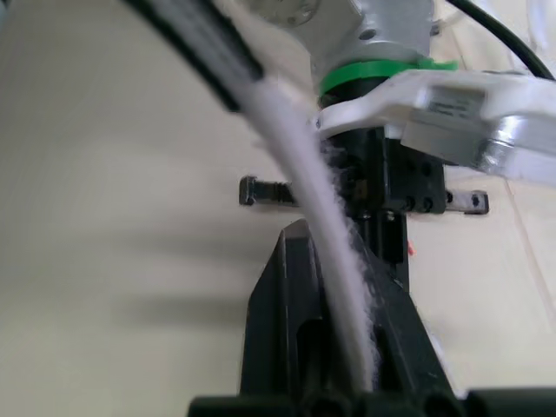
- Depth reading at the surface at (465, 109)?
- 9 cm
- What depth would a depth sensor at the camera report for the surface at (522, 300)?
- 24 cm
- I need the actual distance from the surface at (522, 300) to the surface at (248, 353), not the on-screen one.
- 26 cm
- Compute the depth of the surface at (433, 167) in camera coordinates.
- 12 cm
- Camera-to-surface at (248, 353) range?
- 6 cm
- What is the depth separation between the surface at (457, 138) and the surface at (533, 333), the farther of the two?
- 15 cm
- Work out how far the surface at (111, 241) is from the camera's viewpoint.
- 14 cm
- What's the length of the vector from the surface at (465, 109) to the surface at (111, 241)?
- 14 cm
